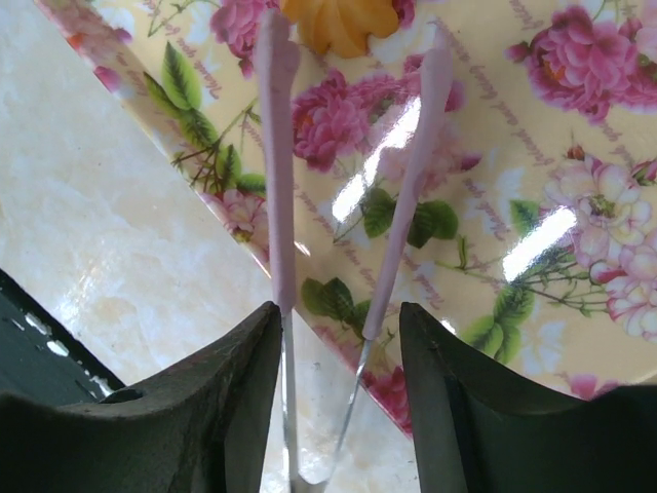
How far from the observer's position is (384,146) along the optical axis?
159mm

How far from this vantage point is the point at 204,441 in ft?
0.240

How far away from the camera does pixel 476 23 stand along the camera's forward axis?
14.0 centimetres

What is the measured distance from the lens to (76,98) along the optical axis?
0.194 m

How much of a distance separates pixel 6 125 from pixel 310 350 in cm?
17.0

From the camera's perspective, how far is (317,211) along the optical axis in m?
0.173

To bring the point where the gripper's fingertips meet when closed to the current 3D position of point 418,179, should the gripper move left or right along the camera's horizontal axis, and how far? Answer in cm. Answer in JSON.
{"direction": "right", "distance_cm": 2.8}

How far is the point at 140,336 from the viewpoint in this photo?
8.58 inches

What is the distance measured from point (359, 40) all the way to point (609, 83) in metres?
0.082

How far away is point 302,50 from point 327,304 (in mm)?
95

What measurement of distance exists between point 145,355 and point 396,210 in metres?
0.144

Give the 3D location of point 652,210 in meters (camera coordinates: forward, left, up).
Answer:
(0.140, -0.108, 0.012)

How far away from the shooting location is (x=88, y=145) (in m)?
0.198

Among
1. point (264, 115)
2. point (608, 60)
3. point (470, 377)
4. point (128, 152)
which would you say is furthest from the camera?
point (128, 152)

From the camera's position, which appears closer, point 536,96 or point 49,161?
point 536,96

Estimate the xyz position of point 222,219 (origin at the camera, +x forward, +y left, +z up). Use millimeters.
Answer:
(171, 40, 10)

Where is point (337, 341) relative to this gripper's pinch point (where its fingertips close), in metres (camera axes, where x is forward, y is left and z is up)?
(0.025, 0.001, -0.016)

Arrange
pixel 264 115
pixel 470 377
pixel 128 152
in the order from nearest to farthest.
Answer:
pixel 470 377 → pixel 264 115 → pixel 128 152

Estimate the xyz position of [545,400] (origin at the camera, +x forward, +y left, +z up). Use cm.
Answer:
(6.7, -3.4, -2.4)

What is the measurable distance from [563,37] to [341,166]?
84 mm

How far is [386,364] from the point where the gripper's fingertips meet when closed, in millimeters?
46

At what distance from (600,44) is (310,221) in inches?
4.49

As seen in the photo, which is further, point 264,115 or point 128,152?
point 128,152

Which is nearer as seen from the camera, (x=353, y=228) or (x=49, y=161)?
(x=353, y=228)

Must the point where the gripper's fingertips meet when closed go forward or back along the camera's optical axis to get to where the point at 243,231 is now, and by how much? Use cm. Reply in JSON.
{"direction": "forward", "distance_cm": 2.4}

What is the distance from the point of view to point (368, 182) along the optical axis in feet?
0.539

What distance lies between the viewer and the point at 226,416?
8.6 centimetres
